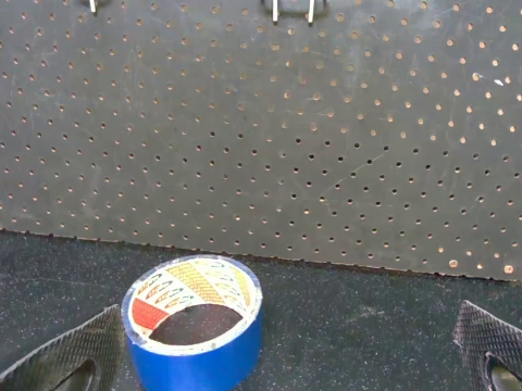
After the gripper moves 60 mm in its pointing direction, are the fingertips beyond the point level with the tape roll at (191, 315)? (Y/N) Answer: N
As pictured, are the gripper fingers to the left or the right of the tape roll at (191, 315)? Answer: right
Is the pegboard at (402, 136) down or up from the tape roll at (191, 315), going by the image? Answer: up
